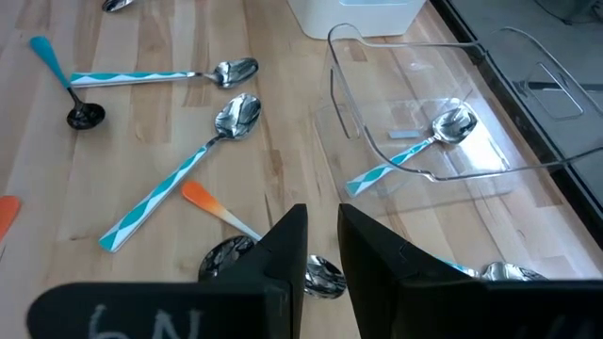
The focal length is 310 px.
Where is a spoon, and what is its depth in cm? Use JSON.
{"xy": [237, 117], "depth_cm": 31.9}
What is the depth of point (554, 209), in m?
0.355
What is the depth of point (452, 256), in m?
0.302
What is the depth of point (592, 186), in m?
0.361
